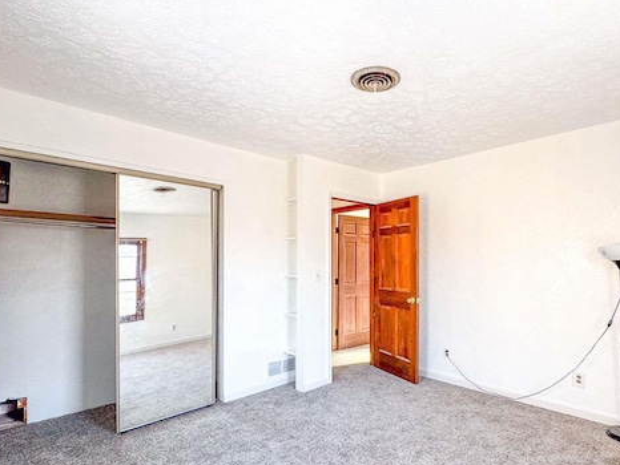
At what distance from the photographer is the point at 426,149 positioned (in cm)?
366

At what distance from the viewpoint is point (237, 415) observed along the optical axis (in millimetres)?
3261

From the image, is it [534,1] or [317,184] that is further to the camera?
[317,184]

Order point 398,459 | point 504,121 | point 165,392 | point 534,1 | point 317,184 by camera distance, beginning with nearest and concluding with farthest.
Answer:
point 534,1
point 398,459
point 504,121
point 165,392
point 317,184

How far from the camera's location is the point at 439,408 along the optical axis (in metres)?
3.18

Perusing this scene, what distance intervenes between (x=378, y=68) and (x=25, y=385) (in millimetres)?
3844

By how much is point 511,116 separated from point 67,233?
13.3 feet

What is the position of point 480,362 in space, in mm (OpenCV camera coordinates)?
(1825, 1380, 3603)

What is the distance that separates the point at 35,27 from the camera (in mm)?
2000

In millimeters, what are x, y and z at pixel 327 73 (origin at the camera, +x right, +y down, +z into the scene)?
(123, -960, 2240)

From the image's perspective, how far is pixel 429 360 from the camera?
4.12 meters

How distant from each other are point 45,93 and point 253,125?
1.40 meters

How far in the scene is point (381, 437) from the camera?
270 cm

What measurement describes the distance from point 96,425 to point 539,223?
435 cm

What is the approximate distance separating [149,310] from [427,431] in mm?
2622

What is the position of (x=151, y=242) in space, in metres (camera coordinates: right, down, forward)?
(-1.40, 0.10, 3.43)

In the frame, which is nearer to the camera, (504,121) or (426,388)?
(504,121)

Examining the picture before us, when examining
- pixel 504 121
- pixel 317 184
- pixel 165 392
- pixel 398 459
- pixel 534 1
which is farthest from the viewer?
pixel 317 184

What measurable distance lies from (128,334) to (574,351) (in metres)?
3.92

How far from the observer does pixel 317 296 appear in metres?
4.01

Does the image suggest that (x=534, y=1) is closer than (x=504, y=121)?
Yes

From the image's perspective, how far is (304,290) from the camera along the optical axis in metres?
3.90

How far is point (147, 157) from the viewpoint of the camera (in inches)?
130
